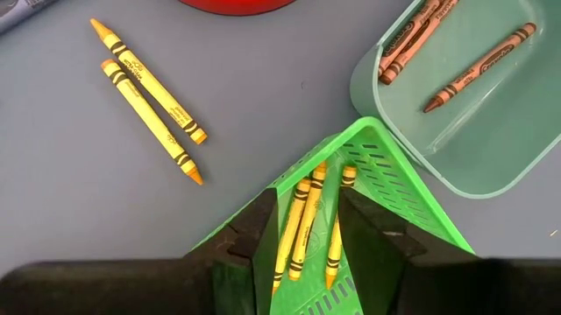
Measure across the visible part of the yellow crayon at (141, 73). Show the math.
True size ~ 9.2 cm
Endpoints: (92, 19), (203, 140)
Size in the image = sqrt((203 - 92)**2 + (140 - 19)**2) = 164 px
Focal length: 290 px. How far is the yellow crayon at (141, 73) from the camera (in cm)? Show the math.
Distance from the camera = focal length * true size / size in the image = 290 * 9.2 / 164 = 16.3 cm
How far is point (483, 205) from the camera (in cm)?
21.7
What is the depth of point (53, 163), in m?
0.175
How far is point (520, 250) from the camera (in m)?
0.228
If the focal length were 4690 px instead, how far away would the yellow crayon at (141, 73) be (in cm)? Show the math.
Distance from the camera = focal length * true size / size in the image = 4690 * 9.2 / 164 = 263.1 cm
